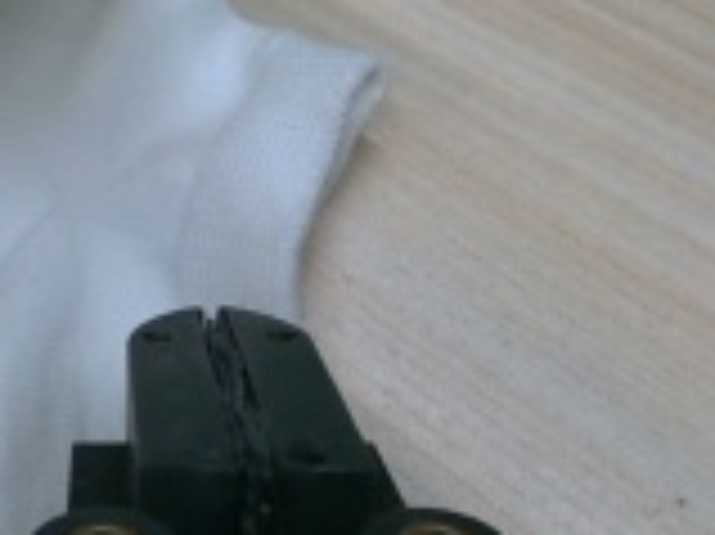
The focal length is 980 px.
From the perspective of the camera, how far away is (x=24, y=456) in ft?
0.30

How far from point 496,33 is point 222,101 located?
1.91 inches

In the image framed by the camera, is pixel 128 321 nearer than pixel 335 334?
Yes

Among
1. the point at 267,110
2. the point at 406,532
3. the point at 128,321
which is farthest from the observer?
the point at 267,110

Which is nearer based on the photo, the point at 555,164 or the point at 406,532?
the point at 406,532

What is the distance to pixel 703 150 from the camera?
5.76 inches

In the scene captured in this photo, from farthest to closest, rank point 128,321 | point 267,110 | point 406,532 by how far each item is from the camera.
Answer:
point 267,110
point 128,321
point 406,532

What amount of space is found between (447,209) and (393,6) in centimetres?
3.8

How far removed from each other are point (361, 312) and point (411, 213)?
0.056 ft

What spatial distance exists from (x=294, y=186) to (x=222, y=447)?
0.05 m

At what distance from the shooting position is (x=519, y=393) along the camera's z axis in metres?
0.12

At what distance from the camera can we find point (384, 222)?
135 millimetres

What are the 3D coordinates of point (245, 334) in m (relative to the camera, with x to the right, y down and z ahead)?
(-0.010, 0.006, 0.090)

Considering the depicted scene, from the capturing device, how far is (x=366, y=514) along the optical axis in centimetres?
7.4

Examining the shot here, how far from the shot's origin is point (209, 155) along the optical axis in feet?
0.39

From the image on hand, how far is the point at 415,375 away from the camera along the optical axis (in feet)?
0.41

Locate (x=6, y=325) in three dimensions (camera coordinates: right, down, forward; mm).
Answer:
(-37, 6, 99)

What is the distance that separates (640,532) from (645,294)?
0.102 ft

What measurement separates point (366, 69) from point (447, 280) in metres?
0.03

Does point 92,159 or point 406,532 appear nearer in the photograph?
point 406,532

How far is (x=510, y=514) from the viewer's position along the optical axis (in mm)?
115

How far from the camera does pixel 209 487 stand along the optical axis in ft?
0.24

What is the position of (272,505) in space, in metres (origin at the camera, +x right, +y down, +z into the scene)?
(-0.006, 0.017, 0.071)
